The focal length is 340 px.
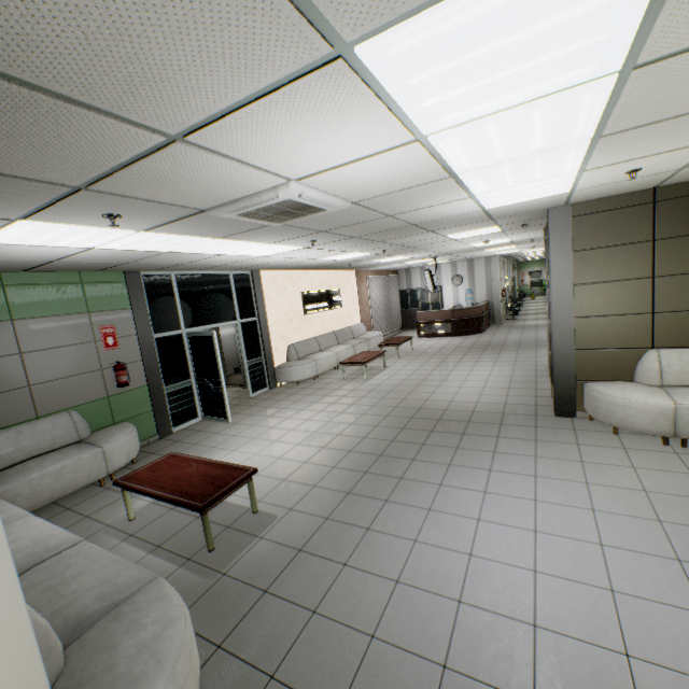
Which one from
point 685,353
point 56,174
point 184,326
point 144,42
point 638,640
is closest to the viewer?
point 144,42

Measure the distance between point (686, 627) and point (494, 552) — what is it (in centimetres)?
120

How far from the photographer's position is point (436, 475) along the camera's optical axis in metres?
4.36

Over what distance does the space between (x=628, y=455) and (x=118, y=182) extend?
5.91 m

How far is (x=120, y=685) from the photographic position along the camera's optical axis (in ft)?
5.60

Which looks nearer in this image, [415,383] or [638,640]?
[638,640]

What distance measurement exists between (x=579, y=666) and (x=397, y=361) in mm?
9336

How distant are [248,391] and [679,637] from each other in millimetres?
8324

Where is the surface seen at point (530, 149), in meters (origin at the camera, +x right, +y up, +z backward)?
(1.38, 1.45, -2.56)

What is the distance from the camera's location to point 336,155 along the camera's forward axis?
2.24 m

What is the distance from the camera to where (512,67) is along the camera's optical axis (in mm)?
1513

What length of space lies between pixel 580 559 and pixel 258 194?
4.02 m

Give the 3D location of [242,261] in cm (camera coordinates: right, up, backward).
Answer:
(-206, 169, -699)

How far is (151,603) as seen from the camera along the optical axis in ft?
7.18

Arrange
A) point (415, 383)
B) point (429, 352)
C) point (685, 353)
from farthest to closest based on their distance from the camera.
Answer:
1. point (429, 352)
2. point (415, 383)
3. point (685, 353)

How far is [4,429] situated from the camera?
16.0ft

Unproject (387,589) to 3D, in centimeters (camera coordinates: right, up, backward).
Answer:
(35, -199, -280)

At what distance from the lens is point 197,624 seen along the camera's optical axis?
2691mm

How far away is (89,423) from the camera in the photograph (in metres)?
5.81

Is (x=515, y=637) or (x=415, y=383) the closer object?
(x=515, y=637)

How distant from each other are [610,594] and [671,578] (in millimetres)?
516

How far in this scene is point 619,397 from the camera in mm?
4648

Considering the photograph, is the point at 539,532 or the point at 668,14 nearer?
the point at 668,14
